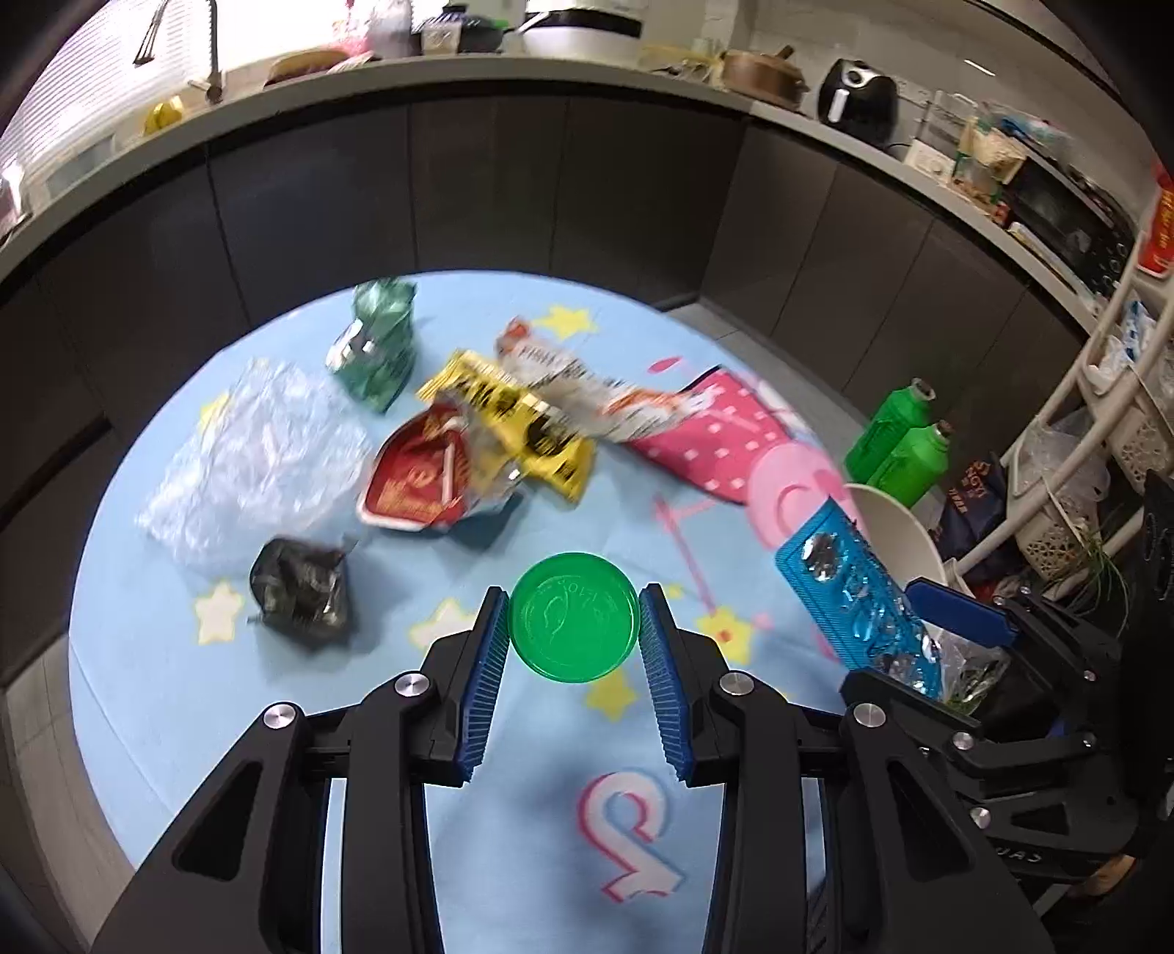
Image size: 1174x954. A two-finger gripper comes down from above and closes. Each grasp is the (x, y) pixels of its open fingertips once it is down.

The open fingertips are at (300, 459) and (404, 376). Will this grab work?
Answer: No

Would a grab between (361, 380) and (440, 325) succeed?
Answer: Yes

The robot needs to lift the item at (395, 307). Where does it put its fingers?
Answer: [[342, 324], [417, 363]]

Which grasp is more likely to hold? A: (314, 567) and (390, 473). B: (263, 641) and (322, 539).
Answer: B

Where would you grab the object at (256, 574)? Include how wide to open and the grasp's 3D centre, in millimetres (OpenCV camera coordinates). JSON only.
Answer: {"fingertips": [[269, 643], [338, 536]], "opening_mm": 62, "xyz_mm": [-123, 43, 174]}

